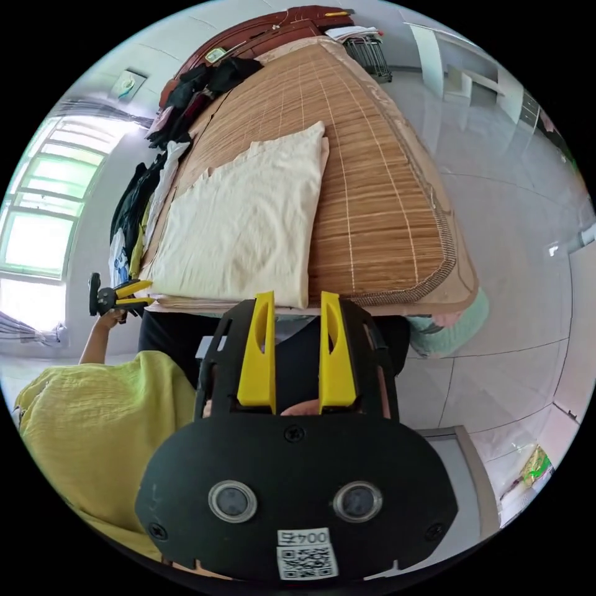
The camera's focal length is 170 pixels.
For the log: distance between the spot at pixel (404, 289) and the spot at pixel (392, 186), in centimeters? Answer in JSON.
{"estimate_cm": 15.2}
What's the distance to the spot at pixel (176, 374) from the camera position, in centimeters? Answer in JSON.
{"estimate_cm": 28.5}
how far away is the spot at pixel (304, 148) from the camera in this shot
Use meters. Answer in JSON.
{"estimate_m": 0.256}
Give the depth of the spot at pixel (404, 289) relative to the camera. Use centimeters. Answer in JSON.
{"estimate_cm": 17.1}
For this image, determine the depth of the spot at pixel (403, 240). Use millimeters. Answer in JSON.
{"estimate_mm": 172}
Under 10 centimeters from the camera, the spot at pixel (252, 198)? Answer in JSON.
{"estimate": false}
